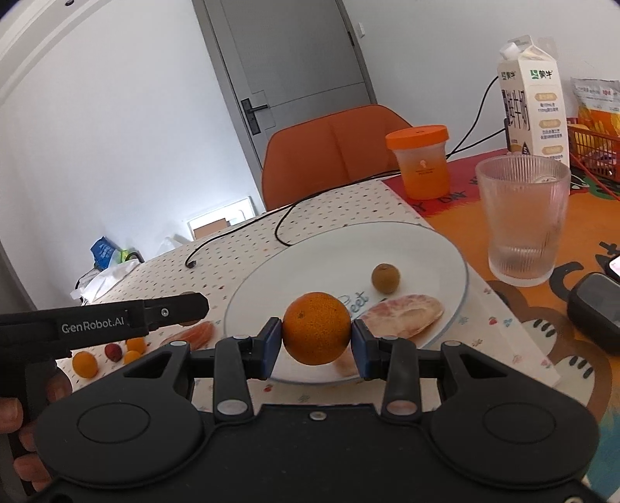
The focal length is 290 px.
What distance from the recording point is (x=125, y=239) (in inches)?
68.15

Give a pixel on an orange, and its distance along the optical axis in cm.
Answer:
[316,327], 12.6 cm

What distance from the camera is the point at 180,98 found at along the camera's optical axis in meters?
1.427

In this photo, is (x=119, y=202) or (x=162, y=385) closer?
(x=162, y=385)

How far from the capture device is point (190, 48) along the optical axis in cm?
129.2

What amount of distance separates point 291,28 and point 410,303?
182.0 cm

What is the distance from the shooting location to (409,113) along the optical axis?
1262mm

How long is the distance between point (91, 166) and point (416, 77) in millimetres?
2045

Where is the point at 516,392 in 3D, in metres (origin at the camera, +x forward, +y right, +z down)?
(0.053, 0.049, 0.034)

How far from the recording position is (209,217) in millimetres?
1760

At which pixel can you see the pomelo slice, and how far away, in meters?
[403,315], 0.189 meters

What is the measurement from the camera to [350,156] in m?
0.782

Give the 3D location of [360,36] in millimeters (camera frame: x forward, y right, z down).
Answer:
(1332, 249, -1292)

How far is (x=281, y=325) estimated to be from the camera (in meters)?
0.129

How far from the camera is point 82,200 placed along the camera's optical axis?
5.055 feet

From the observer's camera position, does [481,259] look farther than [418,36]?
No

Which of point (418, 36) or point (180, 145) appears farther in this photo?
point (180, 145)

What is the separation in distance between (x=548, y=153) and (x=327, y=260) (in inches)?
12.69

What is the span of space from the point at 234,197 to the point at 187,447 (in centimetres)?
183.4
